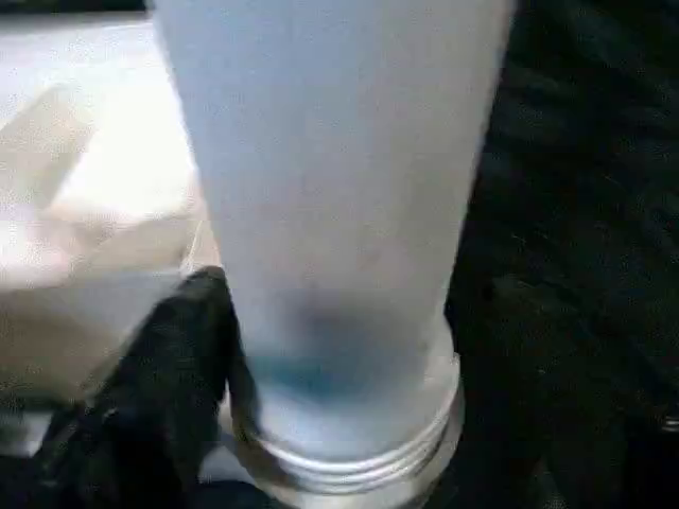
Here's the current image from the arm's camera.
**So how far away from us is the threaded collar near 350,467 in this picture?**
3.4 inches

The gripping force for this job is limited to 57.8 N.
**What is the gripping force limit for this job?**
57.8 N

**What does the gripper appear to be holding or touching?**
A dark finger appears to be touching a translucent, pale cylindrical object.

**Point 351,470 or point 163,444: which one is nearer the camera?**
Point 163,444

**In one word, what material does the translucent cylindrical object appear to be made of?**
Plastic

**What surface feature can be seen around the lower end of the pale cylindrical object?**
Raised parallel ridges run around its lower end.

